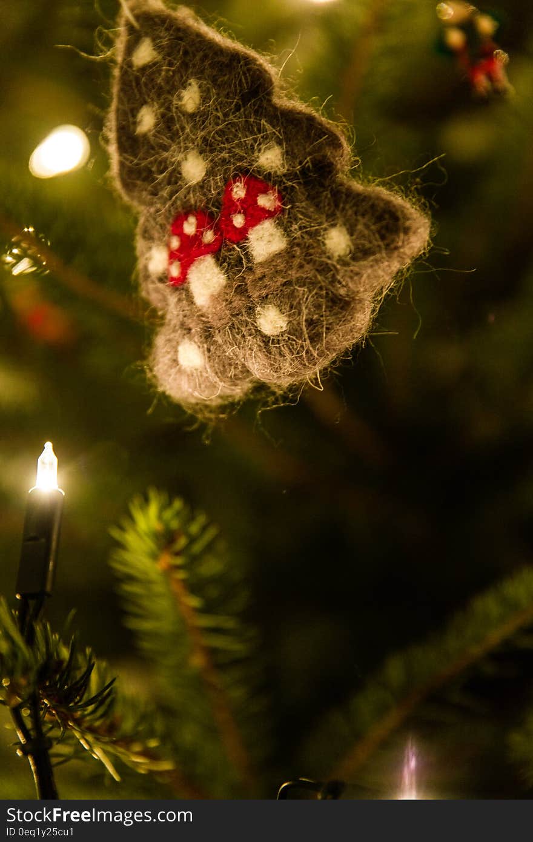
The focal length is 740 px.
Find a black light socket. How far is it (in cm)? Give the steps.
Position in the image: (40, 542)
Endpoints: (32, 596), (47, 490)
Span in pixels = sqrt((47 - 32)^2 + (596 - 490)^2) = 107 px
Real span: about 2.6 cm
Distance from the camera = focal length * real span / span in pixels = 740 * 2.6 / 107 = 18.0 cm
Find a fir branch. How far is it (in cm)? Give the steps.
Position in the image: (192, 633)
Endpoints: (151, 489), (240, 790)
Span in pixels = sqrt((240 - 151)^2 + (790 - 489)^2) = 314 px
Real span: about 9.8 cm
Distance from the camera = focal length * real span / span in pixels = 740 * 9.8 / 314 = 23.1 cm
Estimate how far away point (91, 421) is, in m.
0.31
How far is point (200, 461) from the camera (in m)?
0.32
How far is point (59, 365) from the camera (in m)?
0.31
